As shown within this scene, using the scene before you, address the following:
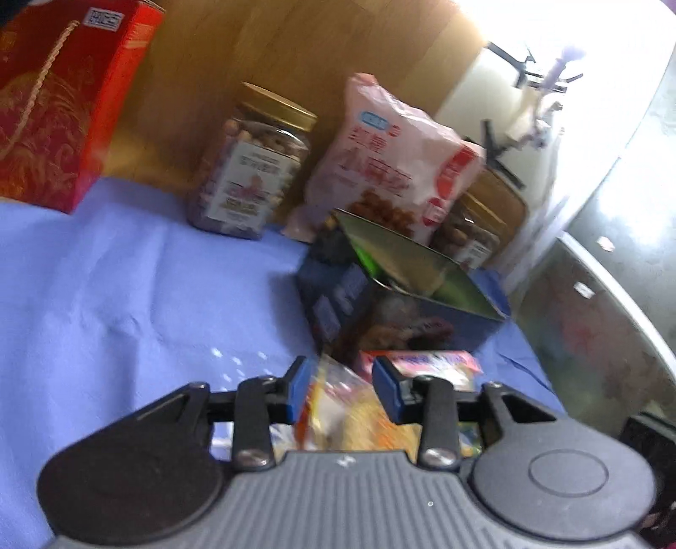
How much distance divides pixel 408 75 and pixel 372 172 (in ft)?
0.498

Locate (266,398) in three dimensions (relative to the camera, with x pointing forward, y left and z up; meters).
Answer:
(0.090, 0.024, -0.033)

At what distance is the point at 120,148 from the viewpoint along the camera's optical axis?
26.2cm

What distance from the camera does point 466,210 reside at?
45.0 cm

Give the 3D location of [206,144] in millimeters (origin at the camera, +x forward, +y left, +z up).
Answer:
(312, 161, 170)

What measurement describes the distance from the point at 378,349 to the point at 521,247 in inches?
22.65

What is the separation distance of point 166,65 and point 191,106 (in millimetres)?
61

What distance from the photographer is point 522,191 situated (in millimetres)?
575

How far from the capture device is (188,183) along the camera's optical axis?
324 mm

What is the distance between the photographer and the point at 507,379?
402 mm

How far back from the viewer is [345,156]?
34.6 cm

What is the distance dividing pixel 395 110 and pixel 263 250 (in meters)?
0.224

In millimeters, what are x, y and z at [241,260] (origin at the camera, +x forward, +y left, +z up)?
(292, 101, 30)

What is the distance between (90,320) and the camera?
14.4cm

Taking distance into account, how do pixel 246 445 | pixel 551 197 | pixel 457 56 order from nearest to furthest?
1. pixel 246 445
2. pixel 457 56
3. pixel 551 197

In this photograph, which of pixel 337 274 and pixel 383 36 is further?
pixel 383 36

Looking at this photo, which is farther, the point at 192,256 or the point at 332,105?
the point at 332,105

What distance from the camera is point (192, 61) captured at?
0.792 feet

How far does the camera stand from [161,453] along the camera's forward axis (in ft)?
0.180

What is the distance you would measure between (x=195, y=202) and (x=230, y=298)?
0.123 meters

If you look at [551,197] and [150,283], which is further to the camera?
[551,197]

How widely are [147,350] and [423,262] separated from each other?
0.318m

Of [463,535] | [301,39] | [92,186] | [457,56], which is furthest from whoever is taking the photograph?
[457,56]
